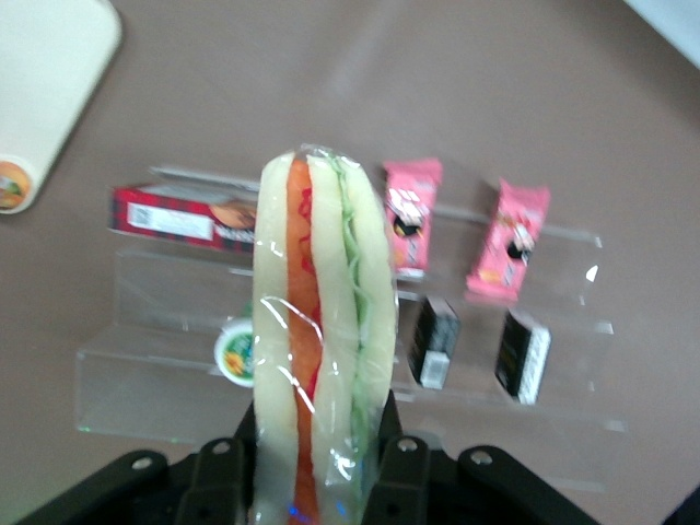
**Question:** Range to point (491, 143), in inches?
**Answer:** About 19.3in from the camera.

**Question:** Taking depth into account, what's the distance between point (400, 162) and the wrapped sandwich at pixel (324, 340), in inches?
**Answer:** It's about 15.2in.

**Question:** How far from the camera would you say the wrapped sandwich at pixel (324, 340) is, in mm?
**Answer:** Roughly 136mm.

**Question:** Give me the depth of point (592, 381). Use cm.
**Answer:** About 55.9cm from the camera.

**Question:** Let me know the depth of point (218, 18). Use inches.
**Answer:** Looks like 17.7in.

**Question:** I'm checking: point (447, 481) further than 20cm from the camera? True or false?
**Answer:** false

